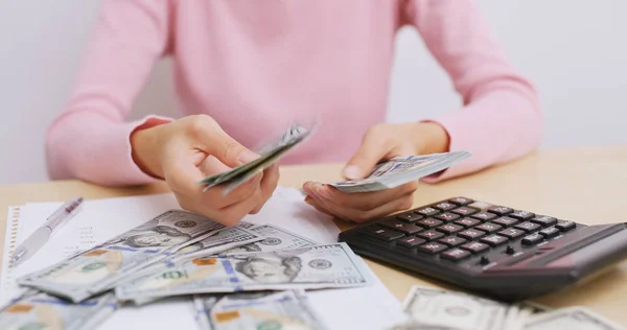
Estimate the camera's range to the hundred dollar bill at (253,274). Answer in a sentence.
The z-distance from the camera to the hundred dollar bill at (253,274) is 56 cm.
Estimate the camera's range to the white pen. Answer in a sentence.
The z-distance from the camera to the white pen is 64 cm.
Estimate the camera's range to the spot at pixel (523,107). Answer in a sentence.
The z-distance from the camera to the spot at pixel (523,107) is 89 cm.
